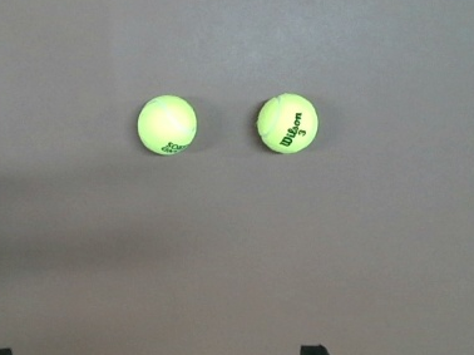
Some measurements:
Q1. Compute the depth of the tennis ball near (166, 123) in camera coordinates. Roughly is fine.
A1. about 21 in

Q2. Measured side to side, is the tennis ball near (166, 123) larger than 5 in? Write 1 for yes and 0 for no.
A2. 0

